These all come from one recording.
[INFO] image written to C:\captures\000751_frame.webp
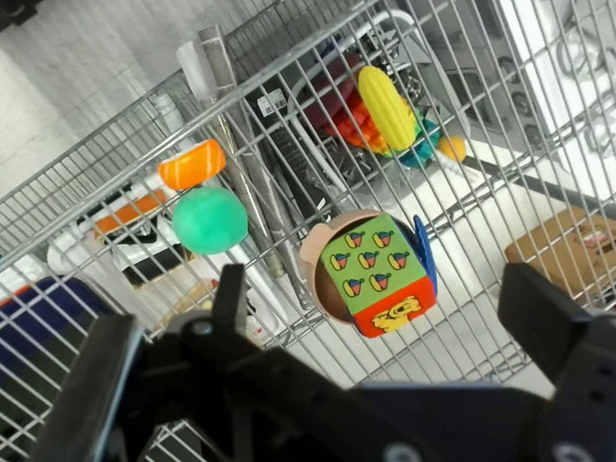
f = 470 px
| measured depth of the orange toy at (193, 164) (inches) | 16.2 |
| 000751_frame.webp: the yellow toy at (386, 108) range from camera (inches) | 17.7 |
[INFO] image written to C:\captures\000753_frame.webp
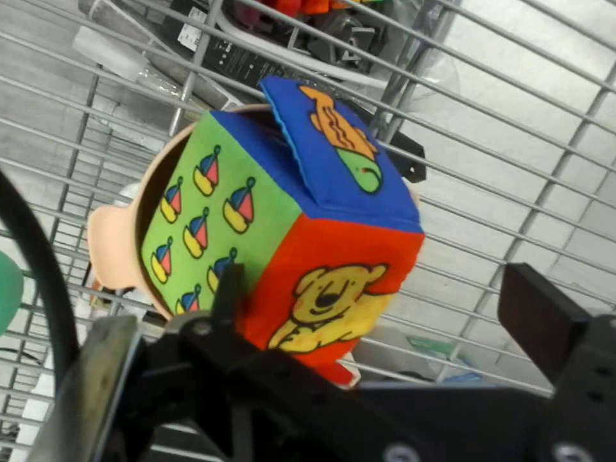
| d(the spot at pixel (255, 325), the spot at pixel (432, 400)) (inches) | 3.8 |
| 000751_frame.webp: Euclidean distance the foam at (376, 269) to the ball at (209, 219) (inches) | 6.2 |
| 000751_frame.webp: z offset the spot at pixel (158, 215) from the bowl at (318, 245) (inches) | 14.4 |
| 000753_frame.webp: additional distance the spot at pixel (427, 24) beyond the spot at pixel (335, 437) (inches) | 8.5 |
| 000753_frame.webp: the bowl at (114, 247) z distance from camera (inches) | 8.5 |
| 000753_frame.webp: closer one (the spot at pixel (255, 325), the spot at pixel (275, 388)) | spot at pixel (275, 388) |
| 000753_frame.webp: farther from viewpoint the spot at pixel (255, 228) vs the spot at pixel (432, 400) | spot at pixel (255, 228) |
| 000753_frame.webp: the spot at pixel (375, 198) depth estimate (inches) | 7.3 |
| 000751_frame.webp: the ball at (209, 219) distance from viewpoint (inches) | 15.8 |
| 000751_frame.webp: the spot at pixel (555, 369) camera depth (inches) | 5.2 |
